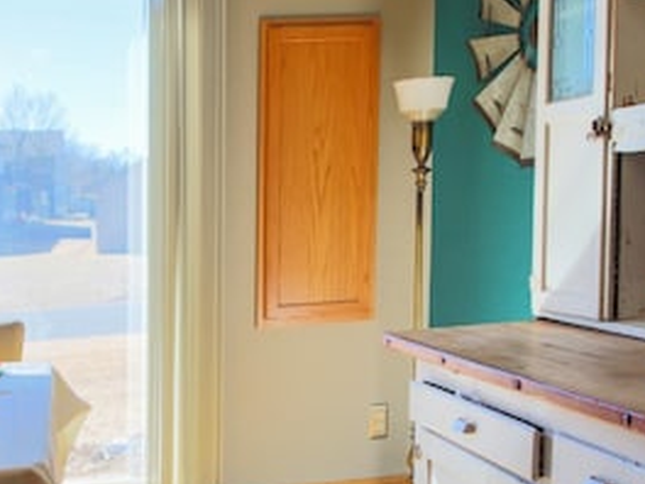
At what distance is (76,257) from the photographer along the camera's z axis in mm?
4294

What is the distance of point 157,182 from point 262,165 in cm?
40

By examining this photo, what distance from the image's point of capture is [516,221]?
3889 mm

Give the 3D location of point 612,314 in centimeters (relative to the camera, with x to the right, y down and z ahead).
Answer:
(66, 17, 264)

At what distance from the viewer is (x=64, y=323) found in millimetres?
4282

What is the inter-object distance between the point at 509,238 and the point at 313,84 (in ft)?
3.25

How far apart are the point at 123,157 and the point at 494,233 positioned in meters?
1.39

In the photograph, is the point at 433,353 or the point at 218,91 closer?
the point at 433,353

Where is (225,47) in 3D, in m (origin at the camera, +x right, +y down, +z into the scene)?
(-0.35, -0.70, 4.26)

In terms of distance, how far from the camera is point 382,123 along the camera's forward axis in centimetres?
447

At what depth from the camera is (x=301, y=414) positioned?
14.6 ft

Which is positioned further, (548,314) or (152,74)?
(152,74)

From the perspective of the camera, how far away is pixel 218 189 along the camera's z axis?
4230mm

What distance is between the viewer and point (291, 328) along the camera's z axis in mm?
4419

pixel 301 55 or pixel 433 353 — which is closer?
pixel 433 353

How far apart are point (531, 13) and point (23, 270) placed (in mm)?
2008

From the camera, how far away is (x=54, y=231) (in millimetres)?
4284

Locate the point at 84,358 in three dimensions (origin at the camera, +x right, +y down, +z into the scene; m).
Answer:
(-0.89, 0.43, 4.30)

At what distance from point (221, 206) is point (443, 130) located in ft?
2.91

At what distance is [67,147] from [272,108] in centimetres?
77

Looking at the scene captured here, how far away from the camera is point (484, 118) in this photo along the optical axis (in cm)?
413
